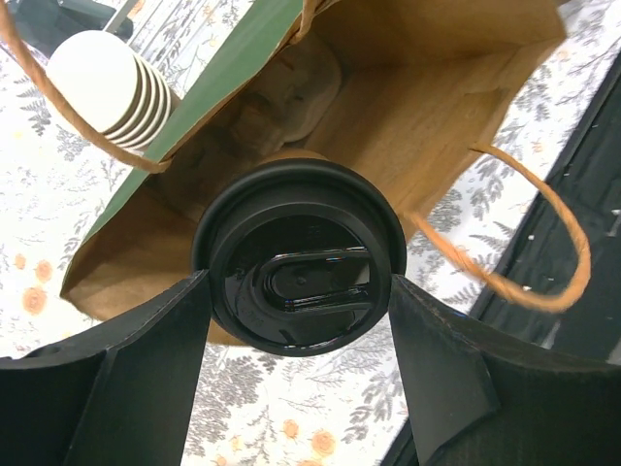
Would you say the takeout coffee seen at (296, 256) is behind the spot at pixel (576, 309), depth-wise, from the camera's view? No
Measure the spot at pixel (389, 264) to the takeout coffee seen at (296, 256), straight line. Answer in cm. Somewhere around 3.5 centimeters.
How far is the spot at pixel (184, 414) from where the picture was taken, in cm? Approximately 11.6 centimeters.
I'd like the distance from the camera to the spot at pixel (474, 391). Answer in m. The spot at pixel (474, 391) sits about 0.074 meters away.
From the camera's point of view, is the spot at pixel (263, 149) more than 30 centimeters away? Yes
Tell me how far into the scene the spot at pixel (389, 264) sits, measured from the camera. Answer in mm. Somewhere near 143 millimeters.
